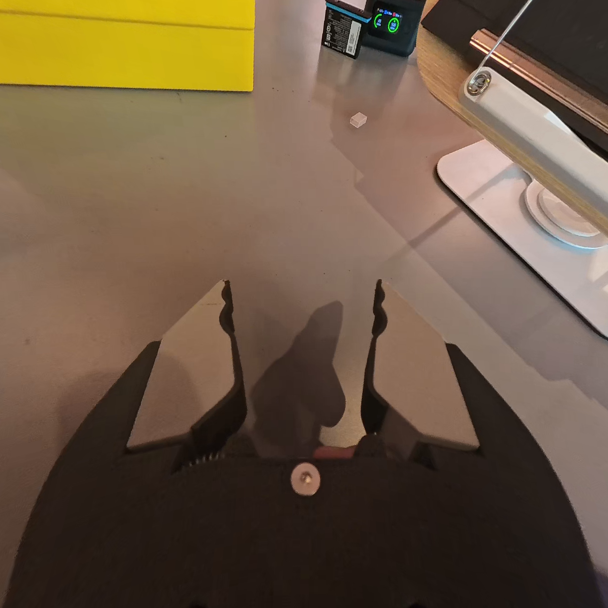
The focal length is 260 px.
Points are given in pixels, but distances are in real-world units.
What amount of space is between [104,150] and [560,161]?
0.32 meters

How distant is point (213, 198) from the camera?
0.21m

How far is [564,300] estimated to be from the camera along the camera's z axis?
8.25 inches

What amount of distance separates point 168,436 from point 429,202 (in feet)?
0.86

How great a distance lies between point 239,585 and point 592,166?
0.686 feet

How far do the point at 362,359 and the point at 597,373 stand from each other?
177 millimetres

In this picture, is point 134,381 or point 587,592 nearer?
point 587,592

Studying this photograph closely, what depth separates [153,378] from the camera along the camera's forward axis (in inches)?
2.94

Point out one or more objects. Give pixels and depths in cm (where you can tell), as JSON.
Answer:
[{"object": "small clear cube", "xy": [358, 119]}, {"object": "black battery", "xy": [342, 33], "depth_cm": 31.0}, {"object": "lit screen", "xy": [393, 26], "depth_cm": 31.7}, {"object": "grey table", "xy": [197, 204], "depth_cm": 20.4}]

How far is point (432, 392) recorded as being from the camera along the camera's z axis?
0.07 m

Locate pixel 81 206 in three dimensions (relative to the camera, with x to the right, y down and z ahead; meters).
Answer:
(-0.165, -0.072, 0.189)

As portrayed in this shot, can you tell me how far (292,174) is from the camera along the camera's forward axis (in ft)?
0.76

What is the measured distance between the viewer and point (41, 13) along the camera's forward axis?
0.19m

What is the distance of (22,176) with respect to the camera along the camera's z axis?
0.19m

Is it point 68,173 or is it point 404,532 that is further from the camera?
point 68,173

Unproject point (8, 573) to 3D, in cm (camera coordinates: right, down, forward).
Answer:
(-12.8, 11.7, 11.1)

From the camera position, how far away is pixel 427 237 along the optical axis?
0.22m

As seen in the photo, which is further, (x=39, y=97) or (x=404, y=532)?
(x=39, y=97)
